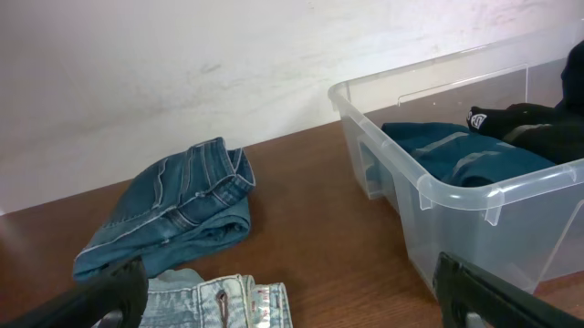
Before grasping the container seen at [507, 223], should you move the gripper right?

yes

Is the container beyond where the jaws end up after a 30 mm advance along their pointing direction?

yes

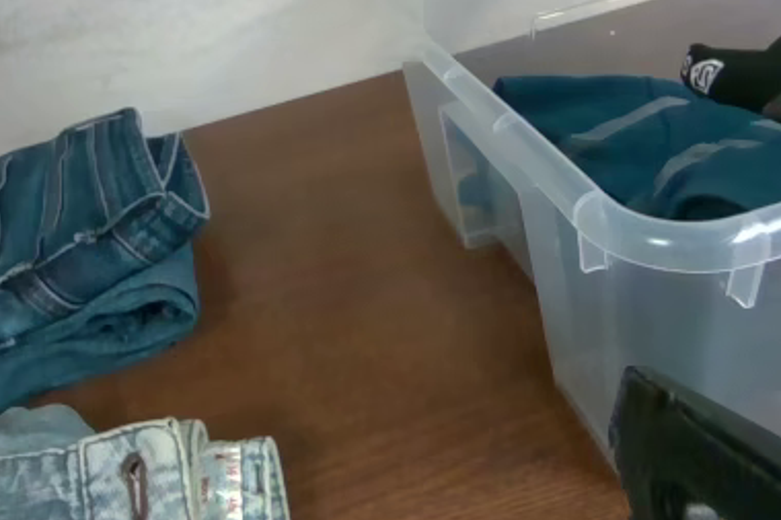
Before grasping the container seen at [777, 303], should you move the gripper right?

yes

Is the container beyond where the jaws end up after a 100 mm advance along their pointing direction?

no

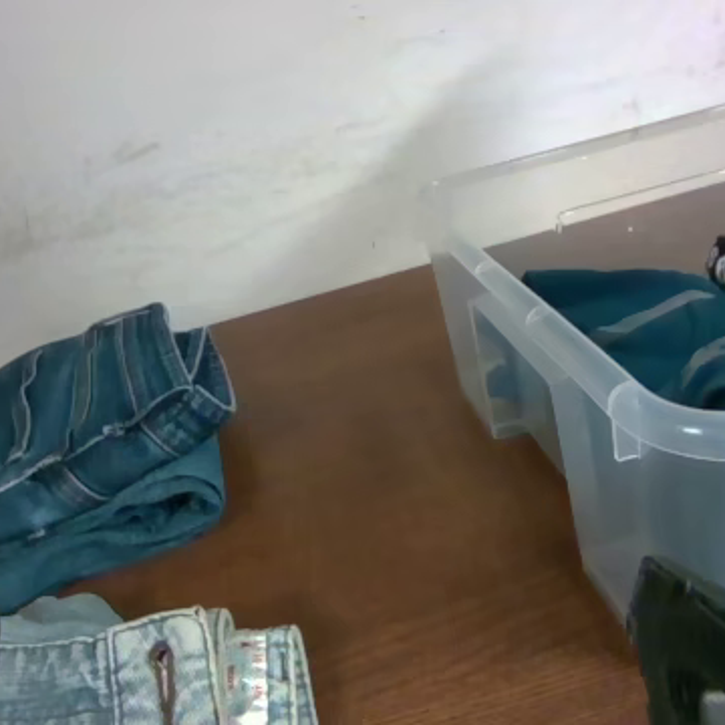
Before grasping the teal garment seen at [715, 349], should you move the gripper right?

yes

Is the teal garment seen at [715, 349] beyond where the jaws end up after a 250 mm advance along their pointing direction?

no

